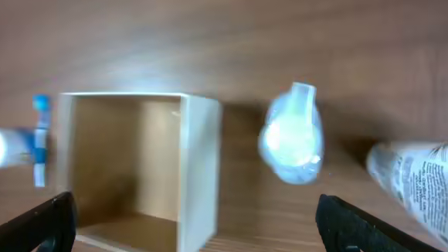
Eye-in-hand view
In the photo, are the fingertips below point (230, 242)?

no

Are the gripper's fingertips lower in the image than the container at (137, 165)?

yes

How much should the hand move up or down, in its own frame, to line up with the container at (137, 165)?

down: 18.8 cm

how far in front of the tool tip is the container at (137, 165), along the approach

28.1 cm

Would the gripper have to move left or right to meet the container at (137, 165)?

left

